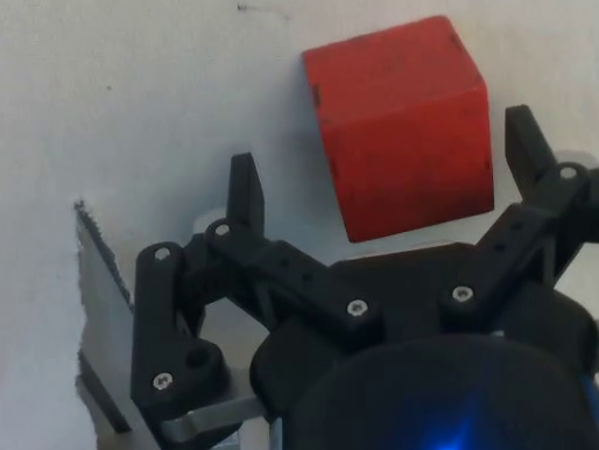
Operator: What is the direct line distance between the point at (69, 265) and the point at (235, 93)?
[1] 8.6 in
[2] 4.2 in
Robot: 2
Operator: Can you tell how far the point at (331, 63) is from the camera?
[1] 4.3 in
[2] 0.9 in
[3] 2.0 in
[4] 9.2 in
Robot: 4
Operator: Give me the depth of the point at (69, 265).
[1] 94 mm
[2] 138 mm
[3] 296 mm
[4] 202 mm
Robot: 3
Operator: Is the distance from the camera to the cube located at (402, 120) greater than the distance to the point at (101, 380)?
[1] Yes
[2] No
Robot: 2
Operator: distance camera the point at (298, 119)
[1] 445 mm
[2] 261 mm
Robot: 2
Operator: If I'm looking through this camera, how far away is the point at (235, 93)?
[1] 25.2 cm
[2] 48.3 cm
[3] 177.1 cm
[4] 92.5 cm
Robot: 1
